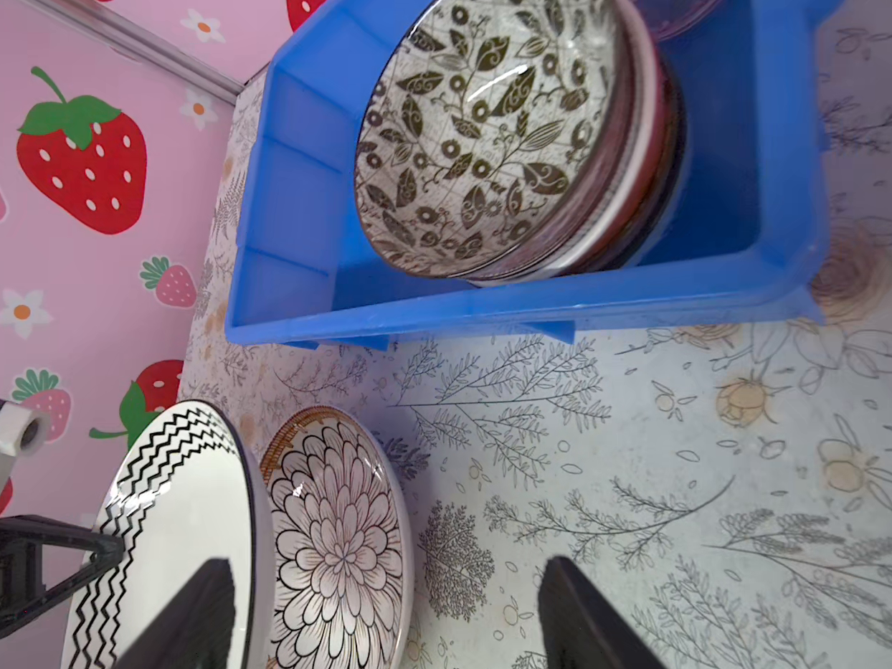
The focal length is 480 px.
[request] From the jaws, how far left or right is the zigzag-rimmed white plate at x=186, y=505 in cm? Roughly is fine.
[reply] 13 left
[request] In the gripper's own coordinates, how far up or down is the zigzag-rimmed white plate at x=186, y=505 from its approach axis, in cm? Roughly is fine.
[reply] 17 down
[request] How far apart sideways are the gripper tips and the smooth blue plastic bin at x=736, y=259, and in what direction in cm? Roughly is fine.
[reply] 10 right
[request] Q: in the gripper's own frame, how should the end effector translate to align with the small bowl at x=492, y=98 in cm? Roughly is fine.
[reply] 5 right, then 7 up
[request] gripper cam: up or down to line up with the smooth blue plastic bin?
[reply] up
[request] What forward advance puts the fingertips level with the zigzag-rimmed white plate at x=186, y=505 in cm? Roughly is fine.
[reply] 17
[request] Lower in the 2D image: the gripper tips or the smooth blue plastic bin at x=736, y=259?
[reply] the gripper tips
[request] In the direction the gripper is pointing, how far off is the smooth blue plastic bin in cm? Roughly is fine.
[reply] 6
